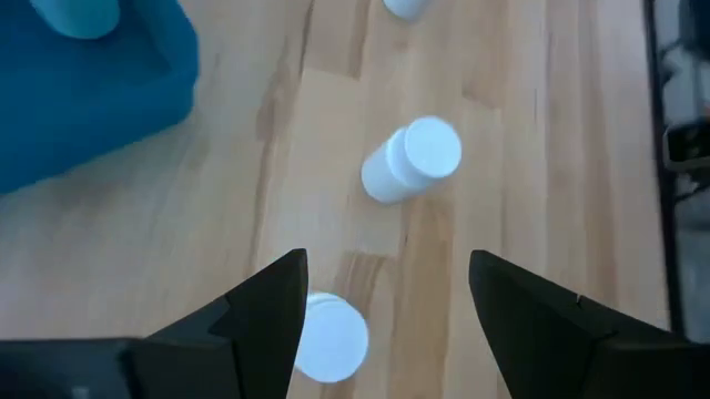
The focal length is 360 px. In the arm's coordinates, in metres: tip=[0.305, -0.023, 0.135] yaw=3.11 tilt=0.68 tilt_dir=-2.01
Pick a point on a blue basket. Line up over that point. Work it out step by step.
Blue basket: at (58, 99)
Spot straight below the gripper: (310, 284)
Gap right in the picture ≈ -0.153 m
Gap up in the picture ≈ 0.101 m
Picture right, in the arm's axes = (cos(yaw), sin(yaw)) = (cos(3.11), sin(3.11)) = (-1.000, 0.032)
Picture up, in the arm's axes = (-sin(yaw), cos(yaw)) = (-0.032, -1.000)
Move = gap right · picture right + gap up · picture up = -0.153 · (-1.000, 0.032) + 0.101 · (-0.032, -1.000) = (0.150, -0.106) m
Goal = tip + move = (0.305, -0.023) + (0.150, -0.106) = (0.455, -0.129) m
Distance to move = √(0.150² + (-0.106)²) = 0.184 m
Already lined up (within 0.02 m)? 0.184 ≥ 0.02, so no
